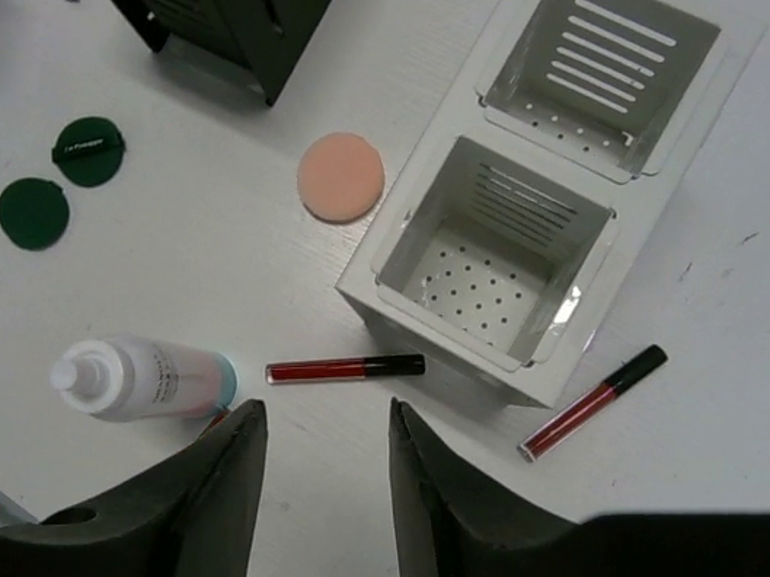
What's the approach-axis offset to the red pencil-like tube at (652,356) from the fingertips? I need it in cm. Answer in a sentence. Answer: The forward distance from the fingertips along the gripper's pointing direction to the red pencil-like tube at (652,356) is 13.3 cm.
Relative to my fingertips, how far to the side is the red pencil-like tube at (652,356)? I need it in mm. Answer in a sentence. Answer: Measured left/right from the fingertips, the red pencil-like tube at (652,356) sits 188 mm right.
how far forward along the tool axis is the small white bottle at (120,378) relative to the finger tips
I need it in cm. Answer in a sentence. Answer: For the fingertips to be even with the small white bottle at (120,378), the arm must advance 6.9 cm.
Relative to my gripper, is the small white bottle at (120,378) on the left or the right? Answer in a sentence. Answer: The small white bottle at (120,378) lies to the gripper's left.
